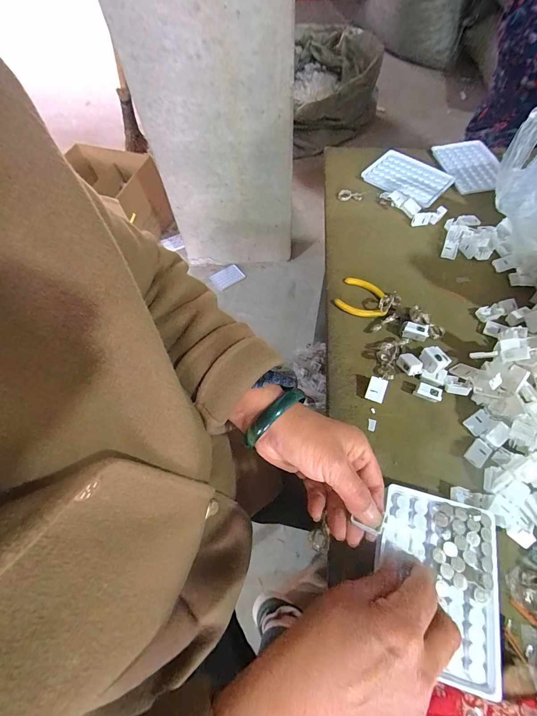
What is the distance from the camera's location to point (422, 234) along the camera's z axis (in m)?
0.489

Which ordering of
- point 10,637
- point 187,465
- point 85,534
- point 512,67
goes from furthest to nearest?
1. point 512,67
2. point 187,465
3. point 85,534
4. point 10,637

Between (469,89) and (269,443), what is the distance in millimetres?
2163

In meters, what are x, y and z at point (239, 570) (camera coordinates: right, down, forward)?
(-0.032, 0.232, 0.349)

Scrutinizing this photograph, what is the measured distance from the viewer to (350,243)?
0.484 meters

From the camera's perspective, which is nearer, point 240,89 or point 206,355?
point 206,355

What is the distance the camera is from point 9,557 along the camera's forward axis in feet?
0.358

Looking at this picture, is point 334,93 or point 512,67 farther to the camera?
point 334,93

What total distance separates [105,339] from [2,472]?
81 millimetres

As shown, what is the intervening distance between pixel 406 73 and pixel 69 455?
2.306 metres

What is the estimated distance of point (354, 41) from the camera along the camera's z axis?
1329 millimetres

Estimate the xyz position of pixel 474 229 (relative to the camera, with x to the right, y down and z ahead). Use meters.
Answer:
(0.299, -0.186, 0.467)

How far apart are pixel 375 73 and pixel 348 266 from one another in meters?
1.599

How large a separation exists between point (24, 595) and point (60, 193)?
19.3 centimetres

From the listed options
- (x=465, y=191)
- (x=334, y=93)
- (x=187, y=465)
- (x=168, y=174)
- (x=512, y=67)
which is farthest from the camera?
(x=334, y=93)

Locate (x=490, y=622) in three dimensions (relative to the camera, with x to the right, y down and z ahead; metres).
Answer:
(0.175, 0.209, 0.253)

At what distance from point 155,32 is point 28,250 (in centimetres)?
86.4

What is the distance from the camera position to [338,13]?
6.105 ft

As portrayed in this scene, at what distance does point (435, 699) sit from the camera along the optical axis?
0.815 feet

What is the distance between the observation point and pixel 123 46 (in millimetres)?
741

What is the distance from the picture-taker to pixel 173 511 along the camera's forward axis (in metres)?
0.214

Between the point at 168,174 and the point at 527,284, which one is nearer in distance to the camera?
the point at 527,284

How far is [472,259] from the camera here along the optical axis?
0.464m
